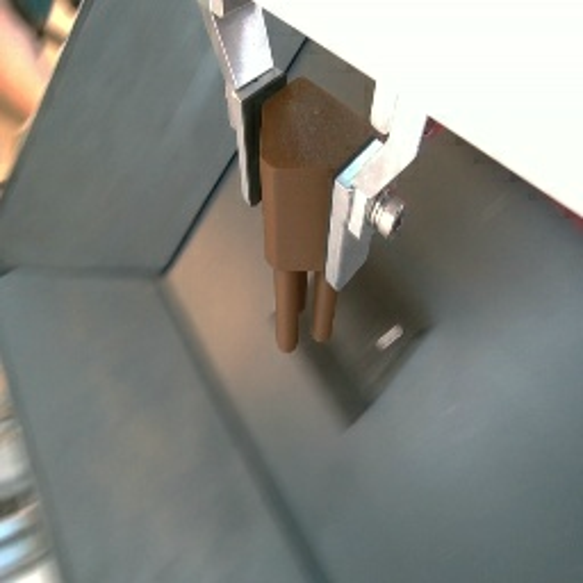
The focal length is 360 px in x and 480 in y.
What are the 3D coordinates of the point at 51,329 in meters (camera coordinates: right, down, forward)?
(-0.304, 0.037, 0.457)

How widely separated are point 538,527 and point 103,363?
1.557 ft

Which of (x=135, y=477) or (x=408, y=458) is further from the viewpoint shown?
(x=135, y=477)

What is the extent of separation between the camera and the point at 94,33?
0.407 m

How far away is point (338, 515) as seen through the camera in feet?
1.234

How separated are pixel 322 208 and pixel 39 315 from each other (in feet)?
1.581

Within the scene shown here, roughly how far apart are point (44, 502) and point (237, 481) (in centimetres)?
20.3

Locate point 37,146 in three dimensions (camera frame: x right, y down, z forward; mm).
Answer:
(-310, -136, 440)

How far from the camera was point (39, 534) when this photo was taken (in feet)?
1.189

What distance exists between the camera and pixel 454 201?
34.6 centimetres

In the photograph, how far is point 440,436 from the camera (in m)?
0.337

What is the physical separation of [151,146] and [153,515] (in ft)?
1.083

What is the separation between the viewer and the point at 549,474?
0.974 ft

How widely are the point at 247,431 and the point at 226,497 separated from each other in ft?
0.202

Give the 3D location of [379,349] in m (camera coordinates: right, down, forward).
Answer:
(0.096, 0.044, 0.362)

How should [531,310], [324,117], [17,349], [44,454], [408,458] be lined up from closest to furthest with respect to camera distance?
[324,117]
[531,310]
[408,458]
[44,454]
[17,349]

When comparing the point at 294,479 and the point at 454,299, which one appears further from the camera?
the point at 294,479

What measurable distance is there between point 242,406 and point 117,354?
170 mm

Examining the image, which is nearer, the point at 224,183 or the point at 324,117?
the point at 324,117

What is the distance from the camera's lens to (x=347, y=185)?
0.108 meters

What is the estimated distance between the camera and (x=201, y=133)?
45.3cm

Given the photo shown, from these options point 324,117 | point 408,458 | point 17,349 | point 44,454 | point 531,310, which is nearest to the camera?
point 324,117

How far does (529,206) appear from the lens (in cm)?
31.8
